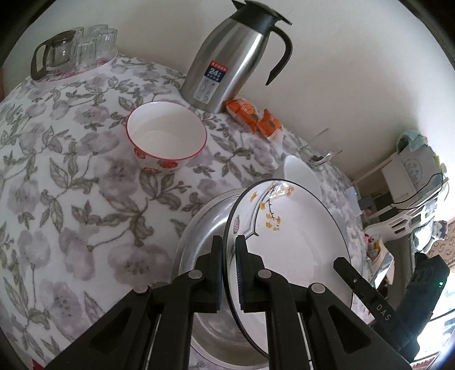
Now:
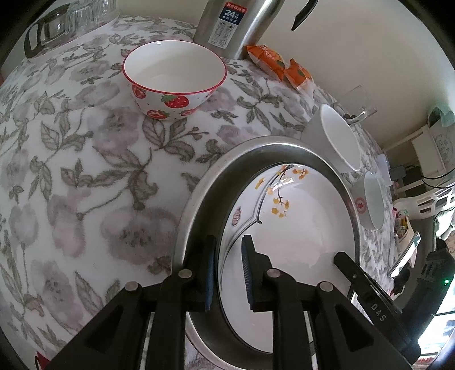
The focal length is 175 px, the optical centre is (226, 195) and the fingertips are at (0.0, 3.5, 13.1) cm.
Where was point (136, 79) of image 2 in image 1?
[137, 140]
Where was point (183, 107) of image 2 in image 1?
[173, 168]
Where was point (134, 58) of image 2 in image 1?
[134, 118]
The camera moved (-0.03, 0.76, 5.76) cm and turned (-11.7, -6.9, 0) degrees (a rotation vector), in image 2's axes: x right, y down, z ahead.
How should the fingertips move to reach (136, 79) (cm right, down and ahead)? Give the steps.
Match in image 1: (137, 140)
Lens distortion: too large to triangulate
Estimated depth ≈ 16.0 cm
Right of the camera ≈ -11.3 cm
Down from the camera ≈ -14.5 cm
Offset = (right, down, depth) - fingertips = (-11.3, -14.5, 16.0) - (0.0, 3.5, 13.1) = (-11.3, -18.0, 2.9) cm
Between the fingers? no
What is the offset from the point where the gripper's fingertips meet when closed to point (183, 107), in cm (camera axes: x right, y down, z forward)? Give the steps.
Match in image 1: (173, 168)
Lens distortion: too large to triangulate
Estimated depth ≈ 15.4 cm
Right of the camera ≈ -4.3 cm
Down from the camera ≈ -8.7 cm
Offset = (right, down, depth) - fingertips = (-4.3, -8.7, 15.4) - (0.0, 3.5, 13.1) = (-4.3, -12.2, 2.3) cm
Between the fingers? no
